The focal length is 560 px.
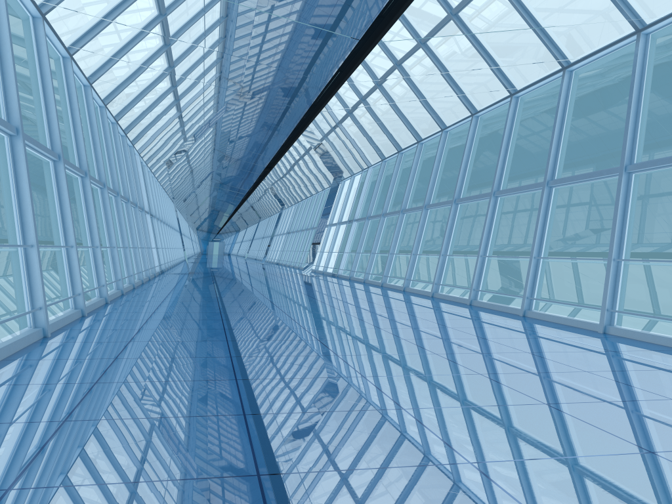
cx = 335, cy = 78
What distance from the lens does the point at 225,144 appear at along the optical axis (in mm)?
15970

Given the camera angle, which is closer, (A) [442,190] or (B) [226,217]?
(A) [442,190]

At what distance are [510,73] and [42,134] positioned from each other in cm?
2029

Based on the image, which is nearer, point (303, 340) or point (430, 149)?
point (303, 340)

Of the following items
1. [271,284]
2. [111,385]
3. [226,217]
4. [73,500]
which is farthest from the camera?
[226,217]

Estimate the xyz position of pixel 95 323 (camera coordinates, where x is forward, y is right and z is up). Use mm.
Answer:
(7187, -3111, -3161)

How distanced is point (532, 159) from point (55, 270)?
31294mm

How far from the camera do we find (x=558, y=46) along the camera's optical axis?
907 cm

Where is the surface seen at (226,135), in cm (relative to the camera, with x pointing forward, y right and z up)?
(1477, -291, -151)

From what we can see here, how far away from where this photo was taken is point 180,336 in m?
6.23

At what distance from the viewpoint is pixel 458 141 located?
38.0m

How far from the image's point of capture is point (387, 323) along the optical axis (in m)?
7.90

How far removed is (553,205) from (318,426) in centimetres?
3873

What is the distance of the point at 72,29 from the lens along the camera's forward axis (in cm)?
927

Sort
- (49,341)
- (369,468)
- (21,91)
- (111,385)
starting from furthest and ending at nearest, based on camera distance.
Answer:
1. (21,91)
2. (49,341)
3. (111,385)
4. (369,468)

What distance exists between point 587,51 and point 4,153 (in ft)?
76.2

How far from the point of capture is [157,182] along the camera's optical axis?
879 inches

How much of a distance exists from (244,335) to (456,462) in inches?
170

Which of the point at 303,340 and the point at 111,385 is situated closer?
the point at 111,385

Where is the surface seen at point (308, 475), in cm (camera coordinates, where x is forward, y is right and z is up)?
(246, -12, -176)

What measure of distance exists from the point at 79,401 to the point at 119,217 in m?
11.1

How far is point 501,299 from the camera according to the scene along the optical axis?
109 feet

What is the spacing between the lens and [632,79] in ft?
28.5
